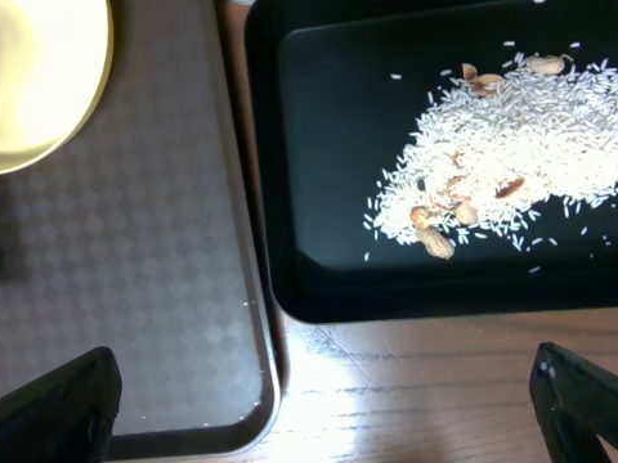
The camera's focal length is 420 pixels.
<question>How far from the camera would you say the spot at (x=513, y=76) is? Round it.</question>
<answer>10 in.</answer>
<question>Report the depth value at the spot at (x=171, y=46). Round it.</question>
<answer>11 in.</answer>
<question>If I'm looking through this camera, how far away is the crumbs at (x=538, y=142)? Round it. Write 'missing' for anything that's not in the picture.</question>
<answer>10 in.</answer>
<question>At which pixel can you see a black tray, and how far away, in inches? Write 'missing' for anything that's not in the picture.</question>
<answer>(x=294, y=193), 11 in</answer>
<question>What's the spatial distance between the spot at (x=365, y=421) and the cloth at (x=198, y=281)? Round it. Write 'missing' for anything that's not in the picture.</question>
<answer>missing</answer>
